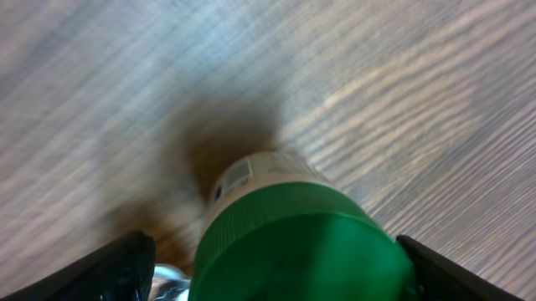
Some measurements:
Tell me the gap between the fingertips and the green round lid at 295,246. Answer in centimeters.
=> 3.1
